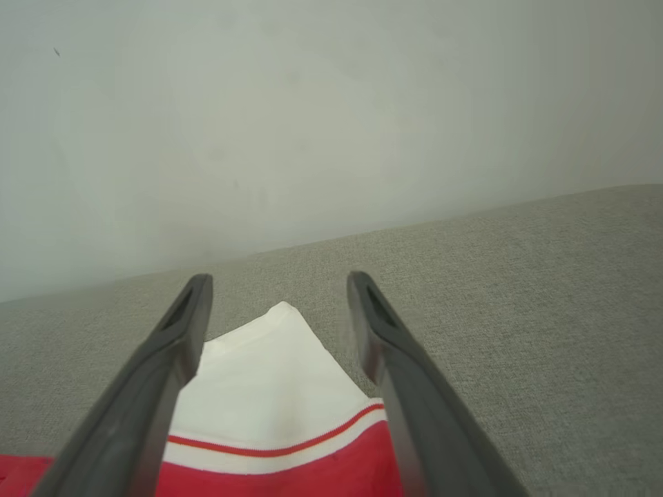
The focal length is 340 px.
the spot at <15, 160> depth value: 39.2 centimeters.
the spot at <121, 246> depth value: 47.2 centimeters.
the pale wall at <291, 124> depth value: 39.8 centimeters.
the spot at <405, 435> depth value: 6.6 centimeters.
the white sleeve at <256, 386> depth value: 18.8 centimeters.
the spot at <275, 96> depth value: 38.0 centimeters.
